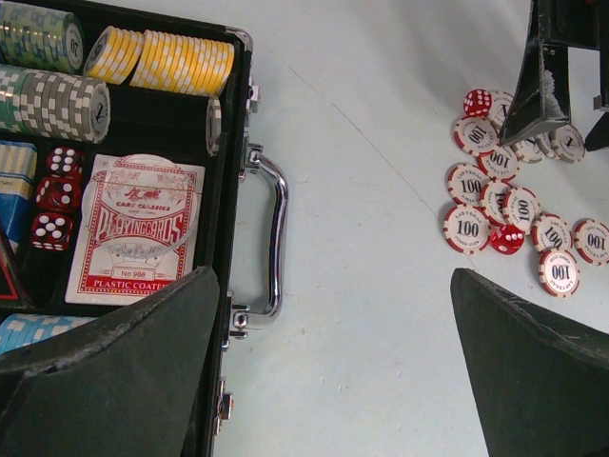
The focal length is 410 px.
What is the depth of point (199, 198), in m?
0.25
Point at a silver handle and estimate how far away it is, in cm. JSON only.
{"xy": [248, 319], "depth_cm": 25.7}
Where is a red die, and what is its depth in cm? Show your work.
Pixel: (52, 228)
Edges: (48, 250), (54, 213)
Apparent size = √((54 − 48)² + (250 − 213)²) = 37 px
Real size ≈ 2.1 cm
Distance = focal length × real size / apparent size = 410 × 2.1 / 37 = 23.3 cm
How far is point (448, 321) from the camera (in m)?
0.30
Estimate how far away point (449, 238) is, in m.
0.31
